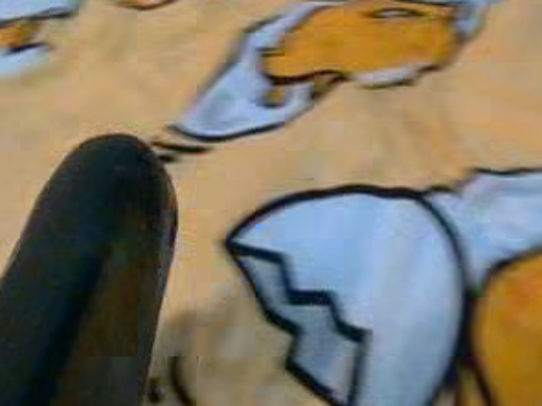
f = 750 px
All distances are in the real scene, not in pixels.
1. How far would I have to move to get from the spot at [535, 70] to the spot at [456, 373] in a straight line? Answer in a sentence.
I get 7.4 in.
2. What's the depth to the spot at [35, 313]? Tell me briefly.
2.6 in.
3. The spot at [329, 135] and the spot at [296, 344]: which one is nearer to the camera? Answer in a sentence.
The spot at [296, 344] is closer to the camera.
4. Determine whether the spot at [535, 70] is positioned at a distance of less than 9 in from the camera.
No.
